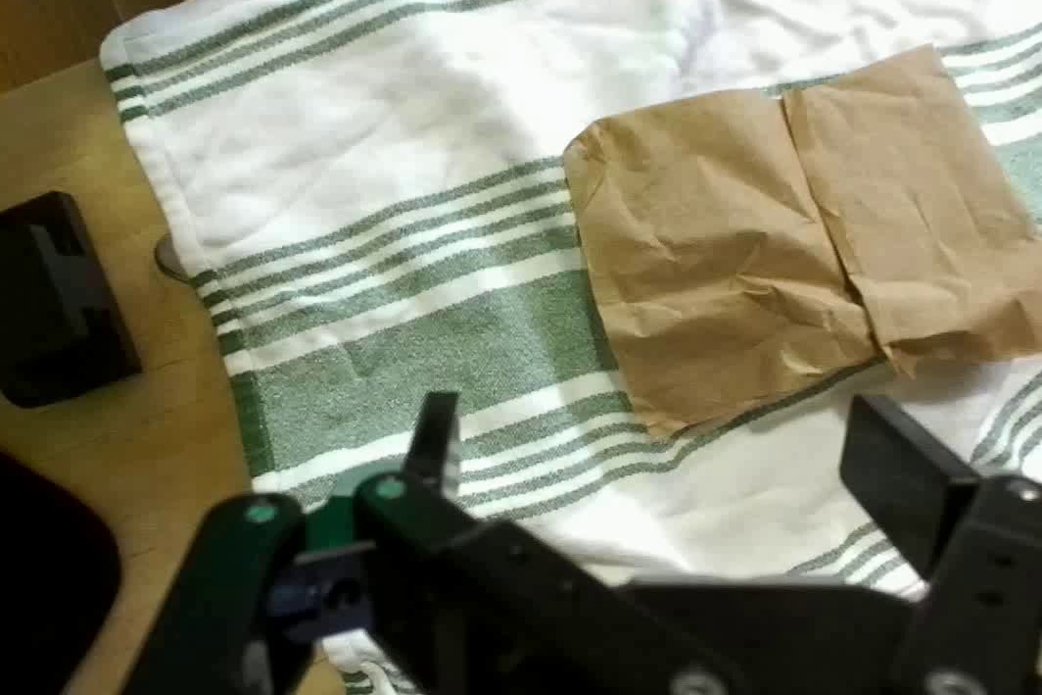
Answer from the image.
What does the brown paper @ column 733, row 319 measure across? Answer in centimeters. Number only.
11.4

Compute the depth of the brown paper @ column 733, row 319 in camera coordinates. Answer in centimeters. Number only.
35.2

